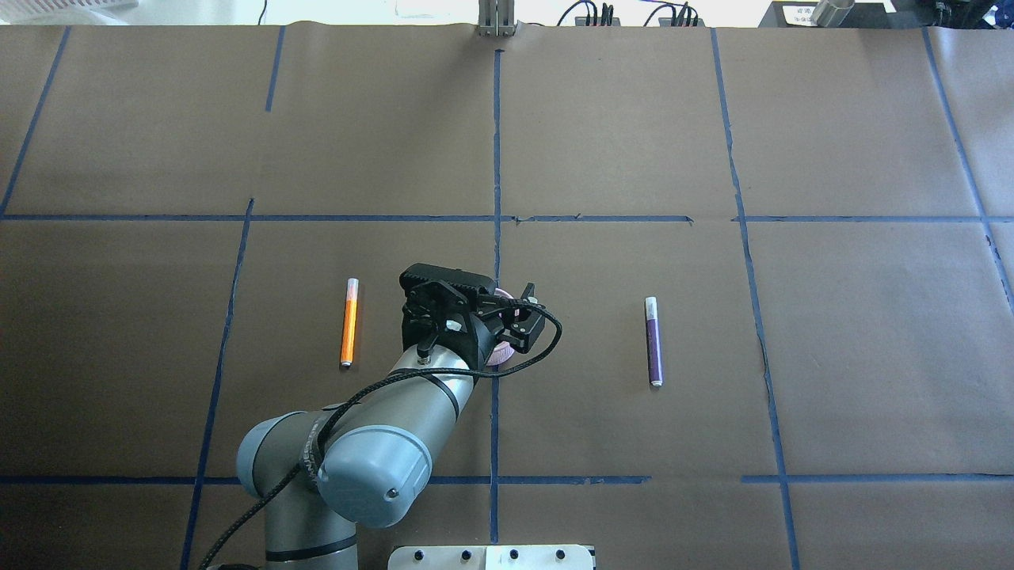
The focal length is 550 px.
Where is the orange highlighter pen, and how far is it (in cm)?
(347, 353), 80.9 cm
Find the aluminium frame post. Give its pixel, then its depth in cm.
(496, 17), 99.2 cm
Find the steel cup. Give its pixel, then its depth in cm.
(827, 13), 106.9 cm
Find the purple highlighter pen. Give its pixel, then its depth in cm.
(651, 307), 84.1 cm
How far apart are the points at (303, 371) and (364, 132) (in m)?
0.418
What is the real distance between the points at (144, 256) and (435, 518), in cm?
60.3
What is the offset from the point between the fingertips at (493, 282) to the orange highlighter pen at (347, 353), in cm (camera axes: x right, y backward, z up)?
-21.8, -13.4, -10.3
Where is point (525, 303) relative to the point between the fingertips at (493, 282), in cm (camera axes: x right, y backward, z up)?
3.7, 5.5, -2.4
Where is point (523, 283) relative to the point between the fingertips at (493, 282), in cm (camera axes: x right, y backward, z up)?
4.0, -18.3, 0.0
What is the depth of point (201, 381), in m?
0.799
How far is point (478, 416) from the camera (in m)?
0.787
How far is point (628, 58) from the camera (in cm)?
101.7
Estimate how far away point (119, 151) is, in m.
0.934
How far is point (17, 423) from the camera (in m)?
0.768
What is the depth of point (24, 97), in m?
0.975
